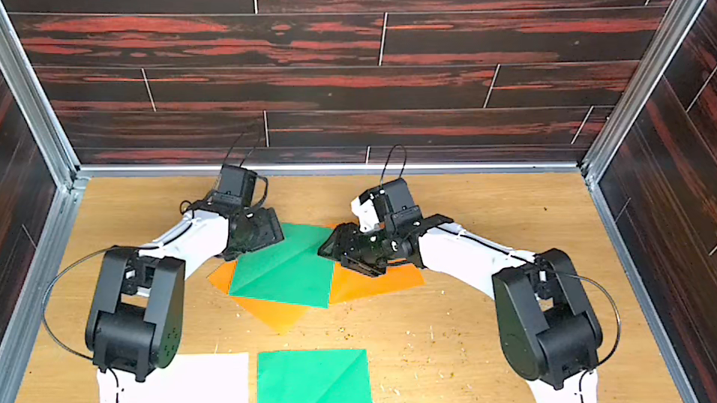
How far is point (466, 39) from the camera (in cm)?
99.9
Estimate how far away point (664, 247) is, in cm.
102.4
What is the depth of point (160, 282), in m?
0.610
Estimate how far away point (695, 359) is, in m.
0.947
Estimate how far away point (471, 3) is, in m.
0.940
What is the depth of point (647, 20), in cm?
98.5
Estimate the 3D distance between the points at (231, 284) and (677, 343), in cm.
82.0
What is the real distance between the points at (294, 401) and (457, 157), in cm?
68.3
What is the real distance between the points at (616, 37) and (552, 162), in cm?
33.3
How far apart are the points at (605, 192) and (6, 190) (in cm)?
126.1
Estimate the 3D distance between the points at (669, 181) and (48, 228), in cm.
124.1
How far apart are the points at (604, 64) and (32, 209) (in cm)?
117.5
